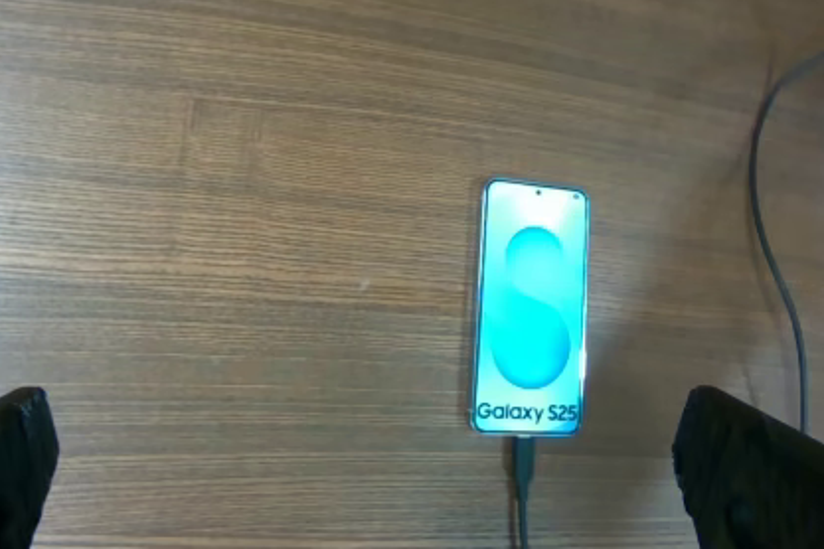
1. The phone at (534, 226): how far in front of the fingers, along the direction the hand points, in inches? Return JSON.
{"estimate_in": 10.4}
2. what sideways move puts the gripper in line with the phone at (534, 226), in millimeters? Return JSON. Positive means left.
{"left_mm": -98}
